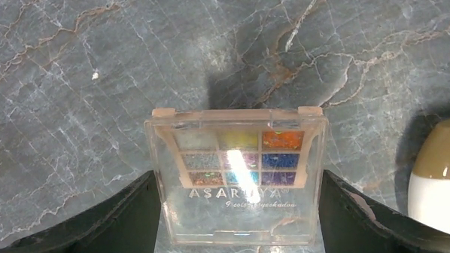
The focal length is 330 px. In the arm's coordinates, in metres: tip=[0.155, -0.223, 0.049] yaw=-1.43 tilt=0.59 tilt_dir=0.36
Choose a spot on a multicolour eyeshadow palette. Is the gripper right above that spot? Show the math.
Multicolour eyeshadow palette: pixel (237, 157)
Going straight down, the gripper lands at: (239, 178)
Error right in the image ≈ 0.001 m
Error up in the image ≈ 0.015 m
Image right, in the arm's axes = (cos(yaw), sin(yaw)) = (cos(-1.43), sin(-1.43)) = (0.140, -0.990)
Image up, in the arm's axes = (-sin(yaw), cos(yaw)) = (0.990, 0.140)
Move = error right × image right + error up × image up = 0.001 × (0.140, -0.990) + 0.015 × (0.990, 0.140) = (0.015, 0.001) m
New position = tip + move = (0.155, -0.223) + (0.015, 0.001) = (0.170, -0.222) m
Length of the move = √(0.015² + 0.001²) = 0.015 m
Lined up (within 0.02 m)? 0.015 < 0.02, so yes
